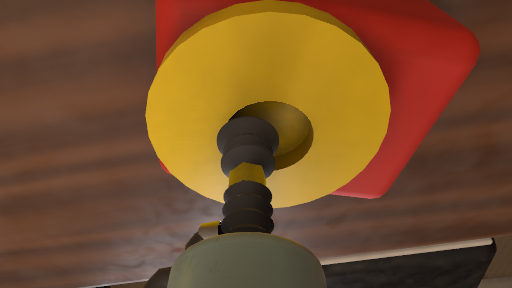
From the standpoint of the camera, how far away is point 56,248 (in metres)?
0.327

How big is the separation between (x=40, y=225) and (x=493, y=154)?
404 mm

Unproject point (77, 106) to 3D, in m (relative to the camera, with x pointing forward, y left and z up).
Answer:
(0.213, 0.121, 0.026)

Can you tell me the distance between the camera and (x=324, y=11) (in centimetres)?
11.2

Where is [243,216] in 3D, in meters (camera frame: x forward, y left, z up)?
(0.089, 0.004, -0.021)

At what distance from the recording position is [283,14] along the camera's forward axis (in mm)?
96

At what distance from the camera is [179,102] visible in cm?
11.5

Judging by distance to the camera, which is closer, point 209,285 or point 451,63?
point 209,285

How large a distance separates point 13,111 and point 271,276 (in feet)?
0.764

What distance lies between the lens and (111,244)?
12.74 inches

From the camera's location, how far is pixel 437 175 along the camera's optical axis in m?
0.264

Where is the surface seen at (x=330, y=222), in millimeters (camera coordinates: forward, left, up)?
(305, -72, -76)

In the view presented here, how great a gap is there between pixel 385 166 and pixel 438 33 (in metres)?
0.066

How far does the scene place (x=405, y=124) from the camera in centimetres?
13.9

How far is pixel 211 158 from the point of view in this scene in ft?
0.432

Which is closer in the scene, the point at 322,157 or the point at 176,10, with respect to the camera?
the point at 176,10

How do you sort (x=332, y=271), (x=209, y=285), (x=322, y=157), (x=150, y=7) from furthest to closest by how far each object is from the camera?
1. (x=332, y=271)
2. (x=150, y=7)
3. (x=322, y=157)
4. (x=209, y=285)

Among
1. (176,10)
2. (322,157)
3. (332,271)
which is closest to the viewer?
(176,10)

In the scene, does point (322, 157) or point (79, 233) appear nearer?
point (322, 157)

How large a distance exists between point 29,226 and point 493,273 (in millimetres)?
2551

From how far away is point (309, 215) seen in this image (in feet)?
0.974

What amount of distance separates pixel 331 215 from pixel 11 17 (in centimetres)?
27.8

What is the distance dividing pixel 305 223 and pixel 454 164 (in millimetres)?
138
